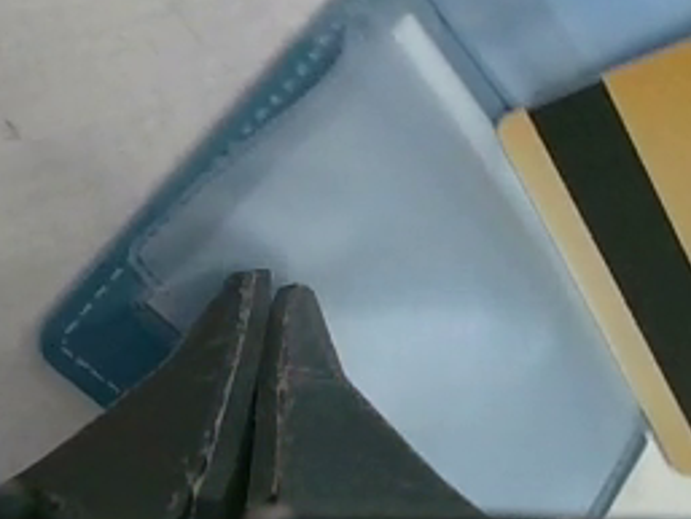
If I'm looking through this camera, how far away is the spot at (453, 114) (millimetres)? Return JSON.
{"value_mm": 167}
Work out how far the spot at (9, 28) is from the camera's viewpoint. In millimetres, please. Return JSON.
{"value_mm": 132}
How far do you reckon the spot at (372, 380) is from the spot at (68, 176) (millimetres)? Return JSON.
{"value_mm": 59}
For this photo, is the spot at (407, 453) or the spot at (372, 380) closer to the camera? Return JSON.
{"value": "spot at (407, 453)"}
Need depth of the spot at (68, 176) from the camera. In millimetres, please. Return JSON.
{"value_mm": 140}
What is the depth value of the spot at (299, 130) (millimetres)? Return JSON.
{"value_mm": 155}
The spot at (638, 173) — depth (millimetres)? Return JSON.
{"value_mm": 170}
